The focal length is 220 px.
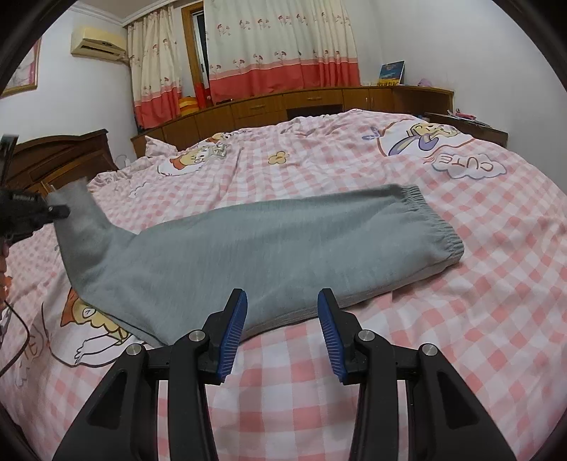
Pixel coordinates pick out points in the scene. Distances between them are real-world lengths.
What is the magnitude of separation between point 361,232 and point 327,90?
2.197m

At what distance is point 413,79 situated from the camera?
4.987ft

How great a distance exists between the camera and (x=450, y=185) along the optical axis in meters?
0.243

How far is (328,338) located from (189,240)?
22.8 cm

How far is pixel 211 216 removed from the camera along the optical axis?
0.297 meters

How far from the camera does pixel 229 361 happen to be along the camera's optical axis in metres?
0.077

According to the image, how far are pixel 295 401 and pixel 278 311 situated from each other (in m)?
0.072

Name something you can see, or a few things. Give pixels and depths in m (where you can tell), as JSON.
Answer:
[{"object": "bed", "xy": [496, 301]}, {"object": "grey pants", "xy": [269, 248], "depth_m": 0.229}]

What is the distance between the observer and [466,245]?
0.577 feet

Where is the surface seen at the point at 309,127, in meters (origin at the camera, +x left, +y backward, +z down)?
(-0.081, -0.641, -0.358)

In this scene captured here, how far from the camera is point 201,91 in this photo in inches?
74.39

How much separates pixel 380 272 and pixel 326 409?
10.8 centimetres

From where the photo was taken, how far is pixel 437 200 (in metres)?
0.243

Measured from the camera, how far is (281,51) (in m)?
1.760

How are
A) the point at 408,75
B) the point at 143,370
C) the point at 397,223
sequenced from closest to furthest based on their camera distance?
the point at 143,370 → the point at 397,223 → the point at 408,75

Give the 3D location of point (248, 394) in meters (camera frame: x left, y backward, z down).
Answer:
(0.024, -0.117, 0.104)

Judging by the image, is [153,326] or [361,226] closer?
[153,326]

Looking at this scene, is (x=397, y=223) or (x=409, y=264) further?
(x=397, y=223)
